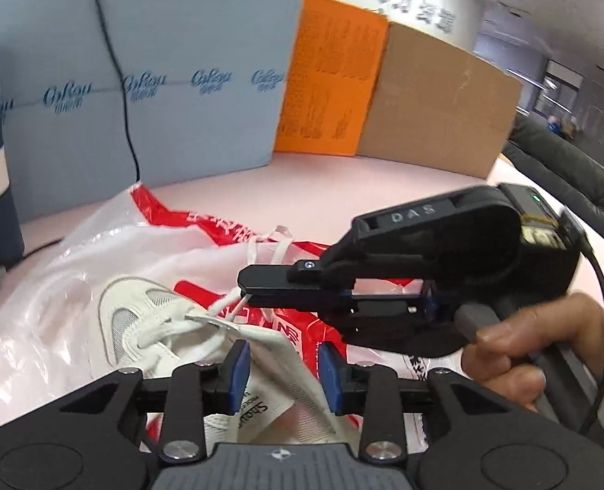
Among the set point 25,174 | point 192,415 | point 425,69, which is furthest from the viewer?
point 425,69

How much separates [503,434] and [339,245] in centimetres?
12.5

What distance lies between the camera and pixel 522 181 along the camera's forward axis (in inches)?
38.44

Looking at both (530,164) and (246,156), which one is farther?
(530,164)

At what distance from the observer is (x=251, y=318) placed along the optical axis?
0.886ft

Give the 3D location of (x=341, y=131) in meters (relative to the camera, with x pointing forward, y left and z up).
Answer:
(0.622, -0.074, 0.212)

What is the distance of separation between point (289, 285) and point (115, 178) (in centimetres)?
30.8

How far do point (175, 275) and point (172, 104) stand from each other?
0.709 ft

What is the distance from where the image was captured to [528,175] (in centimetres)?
169.3

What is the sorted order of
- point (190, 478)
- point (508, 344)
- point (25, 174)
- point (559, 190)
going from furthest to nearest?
point (559, 190) → point (25, 174) → point (508, 344) → point (190, 478)

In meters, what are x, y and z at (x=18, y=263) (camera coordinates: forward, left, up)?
(0.262, 0.283, -0.014)

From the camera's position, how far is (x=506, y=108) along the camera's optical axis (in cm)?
68.4

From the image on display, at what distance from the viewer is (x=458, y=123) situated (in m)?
0.682

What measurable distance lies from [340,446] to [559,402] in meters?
0.127

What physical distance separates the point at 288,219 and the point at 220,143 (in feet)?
0.477

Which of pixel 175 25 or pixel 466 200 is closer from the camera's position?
pixel 466 200

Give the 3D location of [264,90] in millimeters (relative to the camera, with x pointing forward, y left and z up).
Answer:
(449, 49, 217)

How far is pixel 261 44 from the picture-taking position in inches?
15.68

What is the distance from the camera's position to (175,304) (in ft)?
0.651

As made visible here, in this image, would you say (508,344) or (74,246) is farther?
(74,246)

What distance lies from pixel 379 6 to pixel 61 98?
4990 mm

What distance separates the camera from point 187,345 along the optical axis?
0.560 feet

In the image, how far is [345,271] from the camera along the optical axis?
17.6 centimetres
